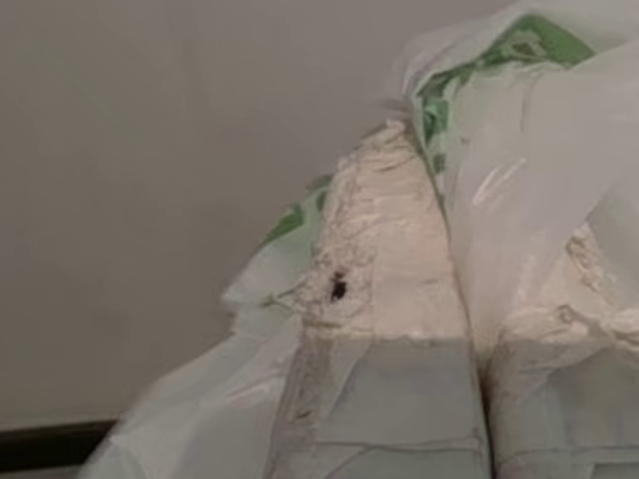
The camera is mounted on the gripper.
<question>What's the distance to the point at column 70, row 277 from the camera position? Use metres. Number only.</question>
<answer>0.743</answer>
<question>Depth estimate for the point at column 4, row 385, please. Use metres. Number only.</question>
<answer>0.831</answer>
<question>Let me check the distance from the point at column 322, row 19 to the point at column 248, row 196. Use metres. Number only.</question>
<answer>0.146</answer>
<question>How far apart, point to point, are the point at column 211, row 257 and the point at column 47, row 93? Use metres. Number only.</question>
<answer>0.171</answer>
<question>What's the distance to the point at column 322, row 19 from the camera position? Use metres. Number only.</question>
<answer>0.599</answer>
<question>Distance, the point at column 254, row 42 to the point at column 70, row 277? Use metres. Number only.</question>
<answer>0.234</answer>
